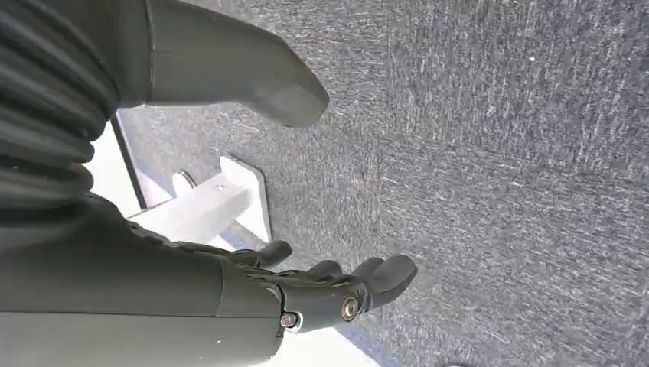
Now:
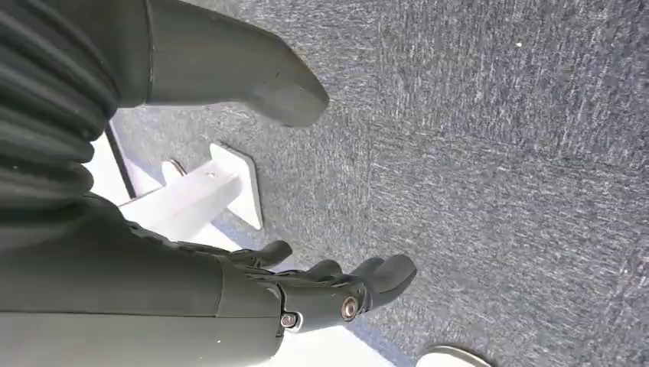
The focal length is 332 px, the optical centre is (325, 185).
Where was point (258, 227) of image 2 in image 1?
[266, 240]
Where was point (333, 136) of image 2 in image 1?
[343, 150]
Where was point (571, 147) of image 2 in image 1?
[588, 162]
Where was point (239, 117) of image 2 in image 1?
[249, 130]
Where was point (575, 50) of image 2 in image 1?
[591, 64]
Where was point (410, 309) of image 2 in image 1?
[420, 326]
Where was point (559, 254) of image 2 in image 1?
[576, 273]
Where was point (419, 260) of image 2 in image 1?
[430, 276]
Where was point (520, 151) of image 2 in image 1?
[534, 166]
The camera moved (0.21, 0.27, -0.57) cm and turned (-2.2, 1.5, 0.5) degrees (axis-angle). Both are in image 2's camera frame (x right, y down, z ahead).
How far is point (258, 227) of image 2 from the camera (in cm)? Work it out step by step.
In image 1: (266, 240)
Lens distortion: small
Corrected for the turn = (266, 240) rotated by (2.2, -1.5, -0.5) degrees = (258, 228)
Disparity in y = 228 - 227 = 1 px, too small to triangulate
Estimated depth ~ 157.4 cm
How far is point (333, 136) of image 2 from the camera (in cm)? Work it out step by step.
In image 1: (343, 150)
Lens distortion: small
Corrected for the turn = (343, 150) rotated by (2.2, -1.5, -0.5) degrees = (334, 137)
Disparity in x = 334 - 333 = 1 px, too small to triangulate
Estimated depth ~ 99.6 cm
